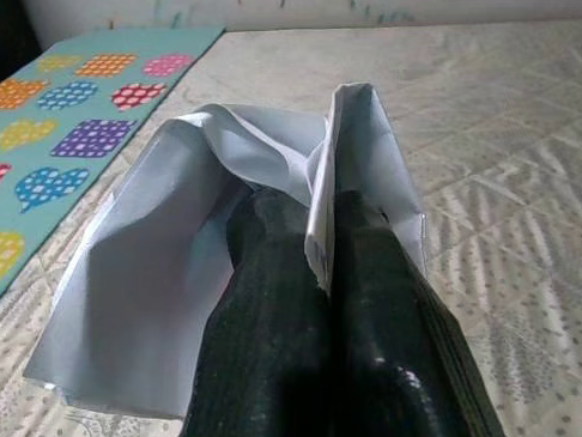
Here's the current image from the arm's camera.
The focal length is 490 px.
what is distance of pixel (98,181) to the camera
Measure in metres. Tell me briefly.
Seen from the camera, pixel (98,181) lies at a depth of 0.820 m.
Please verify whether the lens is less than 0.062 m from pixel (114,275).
No
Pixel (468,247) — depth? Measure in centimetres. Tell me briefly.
From the lens, pixel (468,247) is about 62.7 cm away.
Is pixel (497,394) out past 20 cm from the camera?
Yes
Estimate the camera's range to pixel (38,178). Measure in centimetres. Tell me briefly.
The depth of pixel (38,178) is 83.7 cm.
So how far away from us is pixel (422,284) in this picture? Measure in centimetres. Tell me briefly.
In this image, the depth of pixel (422,284) is roughly 6.9 cm.
